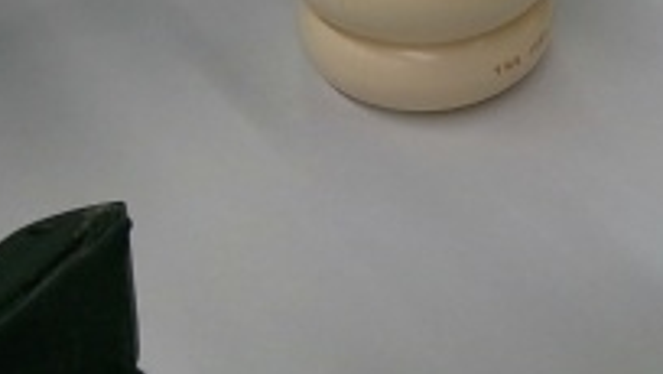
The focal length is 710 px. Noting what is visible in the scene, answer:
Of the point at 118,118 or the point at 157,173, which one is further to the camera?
the point at 118,118

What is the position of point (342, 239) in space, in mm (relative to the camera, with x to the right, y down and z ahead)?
(4, 17, 236)

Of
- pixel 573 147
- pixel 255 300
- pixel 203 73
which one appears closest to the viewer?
pixel 255 300

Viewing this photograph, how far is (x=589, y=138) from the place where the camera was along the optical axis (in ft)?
0.82

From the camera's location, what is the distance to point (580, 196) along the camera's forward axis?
234 millimetres

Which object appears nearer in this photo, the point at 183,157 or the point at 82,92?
the point at 183,157

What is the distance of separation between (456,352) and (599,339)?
0.138 ft

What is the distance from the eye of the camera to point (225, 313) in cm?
22.4

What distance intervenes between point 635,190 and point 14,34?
0.28 metres

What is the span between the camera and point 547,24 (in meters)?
0.26

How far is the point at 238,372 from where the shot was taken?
211 millimetres

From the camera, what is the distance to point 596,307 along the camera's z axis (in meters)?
0.21

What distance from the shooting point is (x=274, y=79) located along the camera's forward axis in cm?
29.3

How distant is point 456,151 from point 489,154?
0.47 inches

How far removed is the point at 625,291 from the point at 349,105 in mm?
125

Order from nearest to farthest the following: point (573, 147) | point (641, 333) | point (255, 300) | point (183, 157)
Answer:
point (641, 333) → point (255, 300) → point (573, 147) → point (183, 157)

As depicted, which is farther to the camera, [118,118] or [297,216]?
[118,118]

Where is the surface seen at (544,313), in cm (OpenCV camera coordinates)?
(6.4, 3.8, 20.8)

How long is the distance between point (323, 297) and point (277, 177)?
0.05m

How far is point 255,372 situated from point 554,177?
4.67 inches

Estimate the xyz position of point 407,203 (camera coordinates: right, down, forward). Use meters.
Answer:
(0.027, 0.006, 0.242)

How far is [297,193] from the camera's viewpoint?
25.2cm

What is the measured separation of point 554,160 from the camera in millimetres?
245
